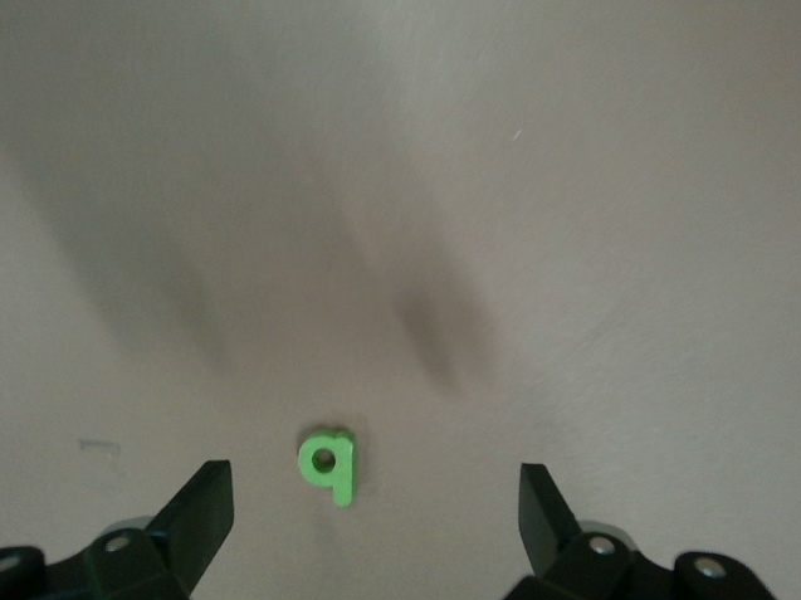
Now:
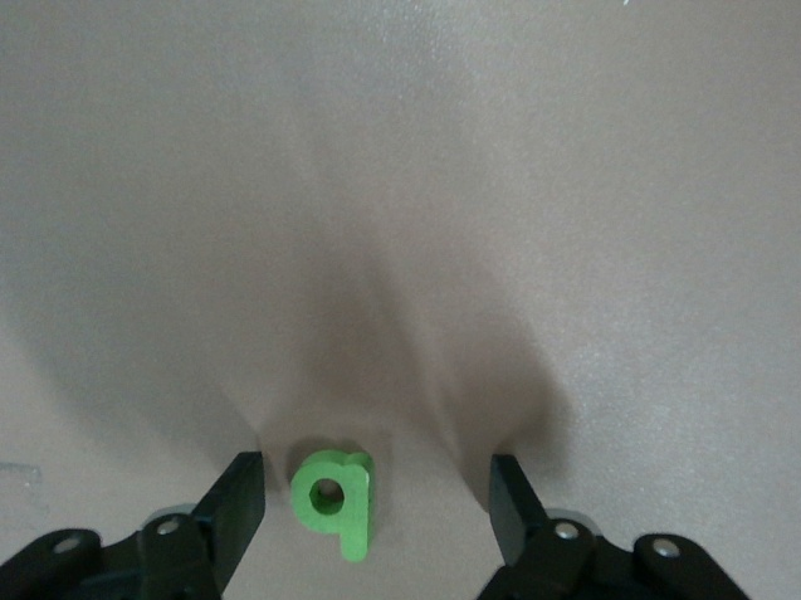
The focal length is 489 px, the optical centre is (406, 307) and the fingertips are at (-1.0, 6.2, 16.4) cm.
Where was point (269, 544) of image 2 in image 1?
[283, 496]
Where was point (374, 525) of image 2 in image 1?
[357, 479]
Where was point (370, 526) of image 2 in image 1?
[354, 480]
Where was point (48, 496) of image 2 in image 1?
[124, 465]
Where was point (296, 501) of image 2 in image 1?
[302, 464]
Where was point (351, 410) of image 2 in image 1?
[340, 401]
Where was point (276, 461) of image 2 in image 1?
[287, 437]
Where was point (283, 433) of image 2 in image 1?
[293, 417]
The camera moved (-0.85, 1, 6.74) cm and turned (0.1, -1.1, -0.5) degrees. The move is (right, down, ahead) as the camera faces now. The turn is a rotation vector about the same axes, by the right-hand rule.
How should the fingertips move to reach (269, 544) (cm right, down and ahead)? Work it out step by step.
In image 1: (283, 496)
Lens distortion: small
Corrected for the turn = (283, 496) rotated by (-0.1, 1.1, 0.5) degrees = (291, 495)
Disparity in y = 495 − 544 = -49 px
Pixels from centre = 495 − 307 = 188 px
Depth = (focal length × move down − pixels from centre × move ahead) / disparity = (489 × 1 − 188 × 6.74) / (-49) = (489 − 1267.12) / (-49) = -778.12 / (-49) = 15.9 cm
Right of the camera = (x − centre x) × depth / focal length = (269 − 406) × 15.9 / 489 = -4.5 cm
Down from the camera = (y − centre y) × depth / focal length = (544 − 307) × 15.9 / 489 = 7.7 cm
From the fingertips = (right, down, depth) − fingertips = (-4.5, 7.7, 15.9) − (-1.0, 6.2, 16.4) = (-3.5, 1.5, -0.5) cm
Would closing now pinch that exact spot? maybe
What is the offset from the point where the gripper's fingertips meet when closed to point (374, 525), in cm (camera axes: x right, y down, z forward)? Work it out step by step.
In image 1: (357, 479)
Lens distortion: small
Corrected for the turn = (357, 479) rotated by (-0.1, 1.1, 0.5) degrees = (365, 479)
Disparity in y = 479 − 525 = -46 px
Pixels from centre = 479 − 307 = 172 px
Depth = (focal length × move down − pixels from centre × move ahead) / disparity = (489 × 1 − 172 × 6.74) / (-46) = (489 − 1159.28) / (-46) = -670.28 / (-46) = 14.6 cm
Right of the camera = (x − centre x) × depth / focal length = (374 − 406) × 14.6 / 489 = -1.0 cm
Down from the camera = (y − centre y) × depth / focal length = (525 − 307) × 14.6 / 489 = 6.5 cm
From the fingertips = (right, down, depth) − fingertips = (-1.0, 6.5, 14.6) − (-1.0, 6.2, 16.4) = (0.0, 0.3, -1.8) cm
Would closing now pinch that exact spot? yes
